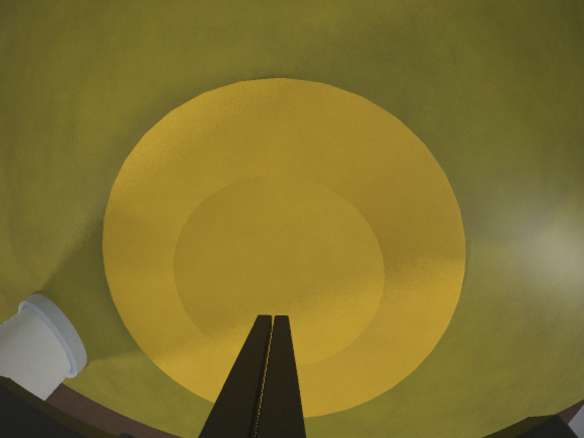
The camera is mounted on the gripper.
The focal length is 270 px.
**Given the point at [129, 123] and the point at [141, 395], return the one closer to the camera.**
The point at [129, 123] is closer.

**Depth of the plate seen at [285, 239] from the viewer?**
About 14.0 centimetres.

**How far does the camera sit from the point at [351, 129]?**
About 11.7 centimetres.

